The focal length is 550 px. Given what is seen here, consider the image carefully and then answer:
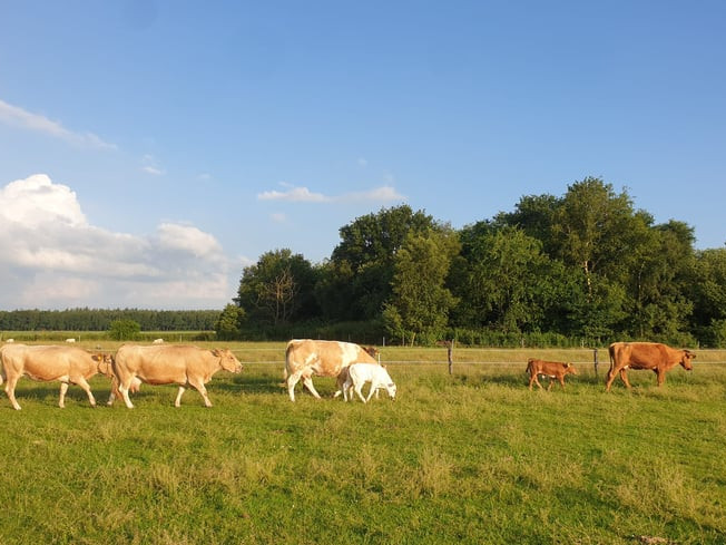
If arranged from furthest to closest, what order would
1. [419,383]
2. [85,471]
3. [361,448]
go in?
1. [419,383]
2. [361,448]
3. [85,471]

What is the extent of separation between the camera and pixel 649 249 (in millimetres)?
49079

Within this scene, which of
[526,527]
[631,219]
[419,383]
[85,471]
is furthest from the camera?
[631,219]

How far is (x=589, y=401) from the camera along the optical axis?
568 inches

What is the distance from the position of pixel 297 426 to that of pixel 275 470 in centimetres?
312

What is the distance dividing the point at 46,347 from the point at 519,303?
1590 inches

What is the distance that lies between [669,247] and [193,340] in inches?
1972

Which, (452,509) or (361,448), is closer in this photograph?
(452,509)

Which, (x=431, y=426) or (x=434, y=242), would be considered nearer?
(x=431, y=426)

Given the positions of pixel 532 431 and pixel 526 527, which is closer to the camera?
pixel 526 527

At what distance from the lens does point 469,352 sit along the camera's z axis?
32.0 metres

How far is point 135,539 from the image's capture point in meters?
5.28

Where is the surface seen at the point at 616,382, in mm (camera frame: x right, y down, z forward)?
(8319, 3630, 18348)

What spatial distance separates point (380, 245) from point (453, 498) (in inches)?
2291

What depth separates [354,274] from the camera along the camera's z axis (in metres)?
64.4

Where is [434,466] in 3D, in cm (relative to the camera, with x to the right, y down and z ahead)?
(97, 262, 743)

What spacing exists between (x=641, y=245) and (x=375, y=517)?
161 feet

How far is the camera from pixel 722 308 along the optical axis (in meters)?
46.6

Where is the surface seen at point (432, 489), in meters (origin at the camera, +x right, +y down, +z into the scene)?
(0.87, 2.73, 6.91)

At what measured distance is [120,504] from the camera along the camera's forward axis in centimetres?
628

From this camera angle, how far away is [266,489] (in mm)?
6917

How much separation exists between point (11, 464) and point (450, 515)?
21.0 feet

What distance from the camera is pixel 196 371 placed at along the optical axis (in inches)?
536
